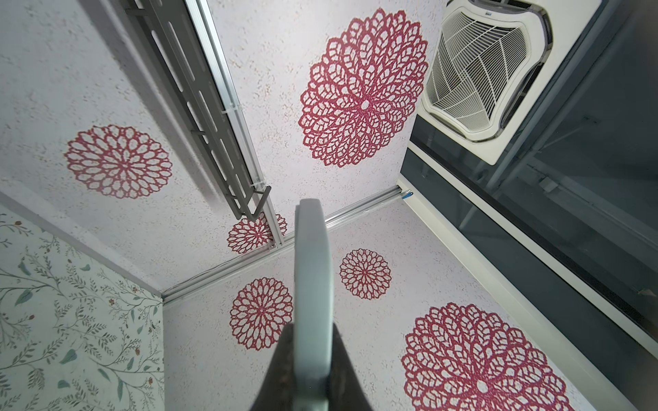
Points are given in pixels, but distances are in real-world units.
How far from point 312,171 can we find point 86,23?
1.698ft

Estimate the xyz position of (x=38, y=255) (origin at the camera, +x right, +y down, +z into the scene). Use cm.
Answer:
(-48.0, 8.6, 40.8)

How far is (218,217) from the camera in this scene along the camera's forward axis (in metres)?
0.683

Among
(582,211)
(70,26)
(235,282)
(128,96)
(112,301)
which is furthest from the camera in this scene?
(582,211)

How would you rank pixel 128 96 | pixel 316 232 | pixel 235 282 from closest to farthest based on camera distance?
pixel 316 232 → pixel 128 96 → pixel 235 282

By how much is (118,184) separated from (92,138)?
0.350 ft

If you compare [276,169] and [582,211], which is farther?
[582,211]

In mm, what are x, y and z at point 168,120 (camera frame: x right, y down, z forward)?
(-279, -154, 458)

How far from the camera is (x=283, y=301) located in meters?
0.759

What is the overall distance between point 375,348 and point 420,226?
435 mm

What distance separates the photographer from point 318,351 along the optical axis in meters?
0.071

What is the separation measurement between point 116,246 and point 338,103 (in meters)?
0.667

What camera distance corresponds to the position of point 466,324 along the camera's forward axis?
0.662 m

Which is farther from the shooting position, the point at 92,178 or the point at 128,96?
the point at 92,178

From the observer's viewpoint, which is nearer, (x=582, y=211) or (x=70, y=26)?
(x=70, y=26)

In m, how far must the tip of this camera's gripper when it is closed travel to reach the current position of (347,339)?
0.672

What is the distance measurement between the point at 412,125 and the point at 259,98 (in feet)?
1.662

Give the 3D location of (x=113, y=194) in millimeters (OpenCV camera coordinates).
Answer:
(-431, -20, 509)

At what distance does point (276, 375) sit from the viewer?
0.067 m

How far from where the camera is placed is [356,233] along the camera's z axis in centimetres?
87.8

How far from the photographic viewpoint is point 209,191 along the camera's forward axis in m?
0.610

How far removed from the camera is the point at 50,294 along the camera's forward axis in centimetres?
40.3

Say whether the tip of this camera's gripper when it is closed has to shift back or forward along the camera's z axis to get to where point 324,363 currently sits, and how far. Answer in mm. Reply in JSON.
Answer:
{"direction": "back", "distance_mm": 23}

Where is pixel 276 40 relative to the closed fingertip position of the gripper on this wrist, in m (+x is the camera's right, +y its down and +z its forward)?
(-0.062, -0.339, 0.341)

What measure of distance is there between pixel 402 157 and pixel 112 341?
3.100 ft

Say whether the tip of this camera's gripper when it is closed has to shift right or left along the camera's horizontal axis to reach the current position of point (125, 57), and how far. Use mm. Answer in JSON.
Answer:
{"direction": "left", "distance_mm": 296}

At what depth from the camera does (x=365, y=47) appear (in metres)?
0.511
